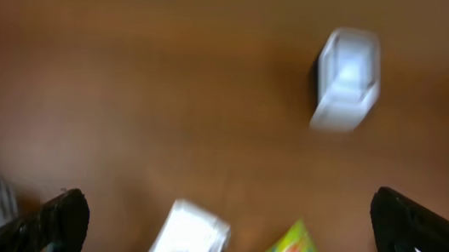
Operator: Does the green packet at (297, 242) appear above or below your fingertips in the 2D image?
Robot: Below.
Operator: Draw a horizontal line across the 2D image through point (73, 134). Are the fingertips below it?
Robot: Yes.
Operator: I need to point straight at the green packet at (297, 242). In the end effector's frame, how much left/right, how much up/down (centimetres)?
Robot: Right: 8.6 cm / down: 24.1 cm.
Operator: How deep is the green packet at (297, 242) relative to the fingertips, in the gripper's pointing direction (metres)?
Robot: 0.170 m.
